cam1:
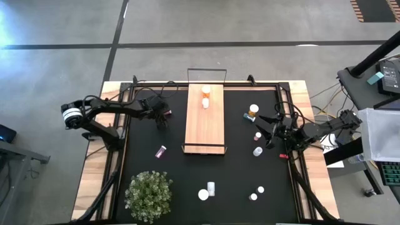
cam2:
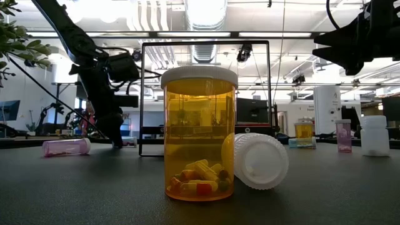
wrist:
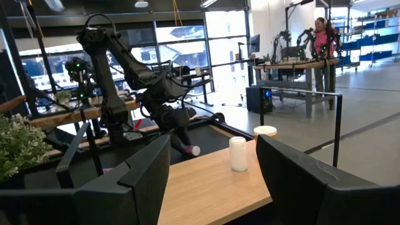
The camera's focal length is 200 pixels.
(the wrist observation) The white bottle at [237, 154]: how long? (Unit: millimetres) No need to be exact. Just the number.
73

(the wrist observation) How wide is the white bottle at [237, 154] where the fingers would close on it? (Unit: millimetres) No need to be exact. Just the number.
35

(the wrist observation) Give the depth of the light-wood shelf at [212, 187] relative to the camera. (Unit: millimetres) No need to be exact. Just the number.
385

